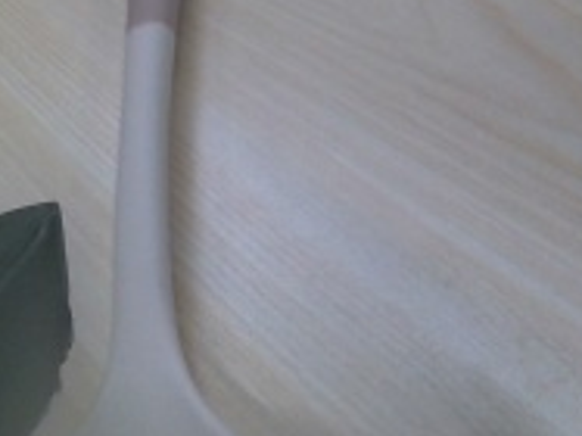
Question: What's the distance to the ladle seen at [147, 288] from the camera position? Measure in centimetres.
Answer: 16.6 cm

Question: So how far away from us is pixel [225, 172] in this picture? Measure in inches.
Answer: 7.3 in

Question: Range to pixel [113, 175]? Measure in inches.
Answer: 7.4 in

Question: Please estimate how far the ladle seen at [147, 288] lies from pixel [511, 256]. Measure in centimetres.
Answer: 8.8 cm

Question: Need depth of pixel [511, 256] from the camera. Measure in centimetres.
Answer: 16.4 cm

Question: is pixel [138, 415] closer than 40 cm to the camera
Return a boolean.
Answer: true

